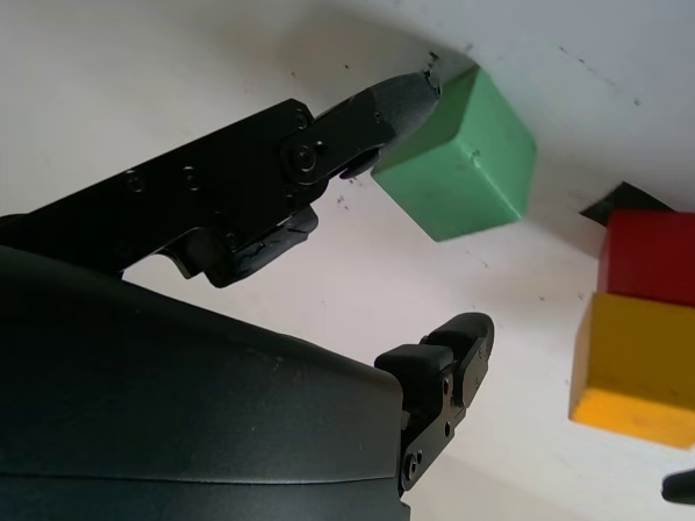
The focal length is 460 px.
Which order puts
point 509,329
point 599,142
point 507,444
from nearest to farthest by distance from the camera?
1. point 599,142
2. point 509,329
3. point 507,444

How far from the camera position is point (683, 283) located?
18.4 cm

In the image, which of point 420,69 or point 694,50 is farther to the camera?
point 420,69

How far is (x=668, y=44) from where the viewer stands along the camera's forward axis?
0.15m

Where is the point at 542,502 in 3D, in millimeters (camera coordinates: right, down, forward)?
(331, 412, 754)

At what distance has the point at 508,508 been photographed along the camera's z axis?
29.24 inches

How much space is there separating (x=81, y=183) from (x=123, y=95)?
0.526 ft

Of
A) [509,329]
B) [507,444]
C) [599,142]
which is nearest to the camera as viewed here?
[599,142]

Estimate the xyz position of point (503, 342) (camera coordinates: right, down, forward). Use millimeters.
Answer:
(128, 67, 368)

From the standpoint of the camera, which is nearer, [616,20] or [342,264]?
[616,20]

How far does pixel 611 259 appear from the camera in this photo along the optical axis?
0.20 m

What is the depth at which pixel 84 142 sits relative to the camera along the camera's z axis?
354 millimetres

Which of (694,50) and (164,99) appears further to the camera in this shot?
(164,99)

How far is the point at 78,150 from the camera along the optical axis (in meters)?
0.37

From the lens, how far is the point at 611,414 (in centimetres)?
18.3

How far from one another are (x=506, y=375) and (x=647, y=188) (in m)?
0.26

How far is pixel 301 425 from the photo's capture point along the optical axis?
72 millimetres

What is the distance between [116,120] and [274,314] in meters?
0.26

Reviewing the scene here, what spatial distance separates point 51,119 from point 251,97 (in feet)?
0.63

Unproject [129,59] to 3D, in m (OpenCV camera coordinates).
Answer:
(-0.123, -0.114, 0.263)

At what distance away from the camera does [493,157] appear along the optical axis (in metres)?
0.17

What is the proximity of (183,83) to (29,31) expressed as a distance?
0.332 ft

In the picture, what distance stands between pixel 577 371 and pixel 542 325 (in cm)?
12.9
